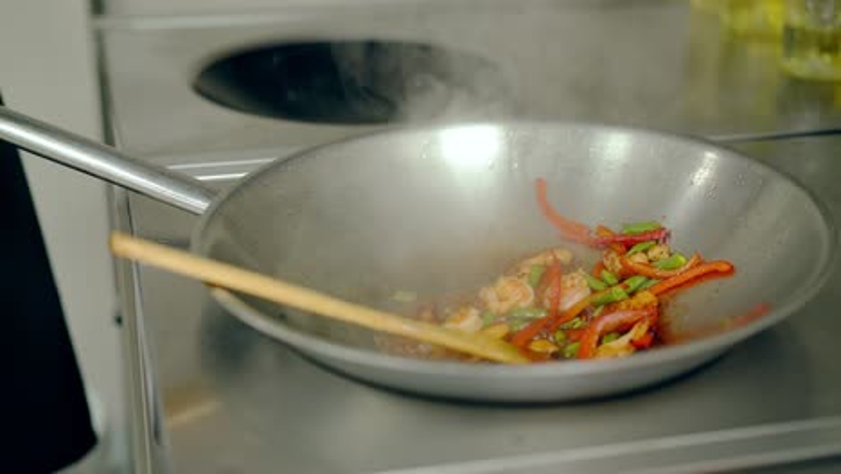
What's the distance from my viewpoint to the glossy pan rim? 35.4 inches from the camera.
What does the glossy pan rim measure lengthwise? 12.6 inches.
